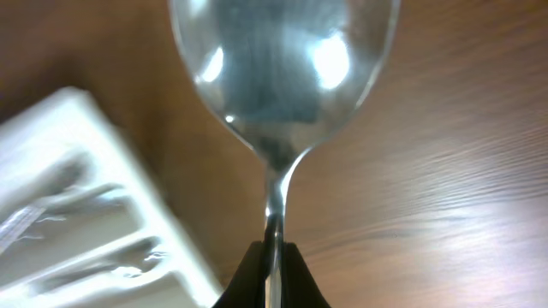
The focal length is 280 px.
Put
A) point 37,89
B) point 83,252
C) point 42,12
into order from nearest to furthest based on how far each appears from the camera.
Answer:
point 42,12
point 37,89
point 83,252

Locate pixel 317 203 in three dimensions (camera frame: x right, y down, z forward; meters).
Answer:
(0.043, 0.047, 0.259)

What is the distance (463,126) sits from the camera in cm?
22.3

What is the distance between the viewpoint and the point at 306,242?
0.27m

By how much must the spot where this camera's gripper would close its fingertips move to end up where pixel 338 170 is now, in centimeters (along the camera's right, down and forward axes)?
(6.0, -1.9, 15.2)

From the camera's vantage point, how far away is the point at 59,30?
0.23 m

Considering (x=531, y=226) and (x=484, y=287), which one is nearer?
(x=531, y=226)

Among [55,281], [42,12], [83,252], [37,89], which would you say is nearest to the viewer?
[42,12]

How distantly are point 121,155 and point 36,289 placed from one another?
22.1 centimetres

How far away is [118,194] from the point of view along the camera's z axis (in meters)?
0.28

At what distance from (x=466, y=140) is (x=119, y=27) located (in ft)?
0.98

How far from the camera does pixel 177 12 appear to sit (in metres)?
0.21

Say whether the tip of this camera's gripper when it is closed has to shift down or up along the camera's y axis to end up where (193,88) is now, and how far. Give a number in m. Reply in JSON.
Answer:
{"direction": "up", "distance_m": 0.090}

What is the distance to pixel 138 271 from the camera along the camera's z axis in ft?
1.01

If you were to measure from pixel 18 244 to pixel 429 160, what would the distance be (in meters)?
0.42

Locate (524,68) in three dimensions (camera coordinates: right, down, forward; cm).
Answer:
(18.9, -6.3, 20.6)

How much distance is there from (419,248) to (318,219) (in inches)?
3.97

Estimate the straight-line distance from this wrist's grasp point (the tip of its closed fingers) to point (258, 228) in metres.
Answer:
0.18

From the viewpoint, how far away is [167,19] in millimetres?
220

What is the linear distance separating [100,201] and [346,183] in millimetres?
243

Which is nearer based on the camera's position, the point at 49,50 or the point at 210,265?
the point at 49,50

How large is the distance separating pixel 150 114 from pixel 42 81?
10.3cm

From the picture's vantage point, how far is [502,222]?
0.809 ft

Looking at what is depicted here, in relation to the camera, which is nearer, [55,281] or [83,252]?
[83,252]

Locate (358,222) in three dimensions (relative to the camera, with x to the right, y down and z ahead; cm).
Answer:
(8.2, 6.6, 26.1)

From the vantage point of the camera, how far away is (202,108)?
242 millimetres

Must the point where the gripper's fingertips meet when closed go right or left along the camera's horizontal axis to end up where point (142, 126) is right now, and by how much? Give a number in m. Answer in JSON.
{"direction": "left", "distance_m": 0.117}
